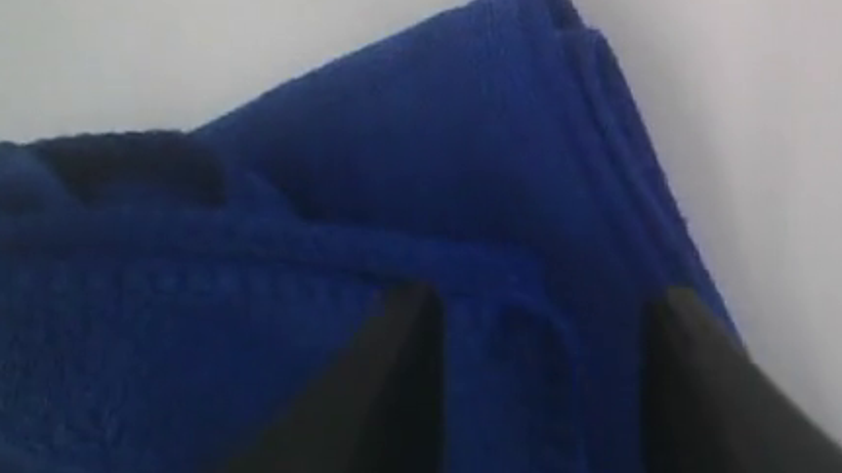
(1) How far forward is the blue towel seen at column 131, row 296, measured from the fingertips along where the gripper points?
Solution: 0.026 metres
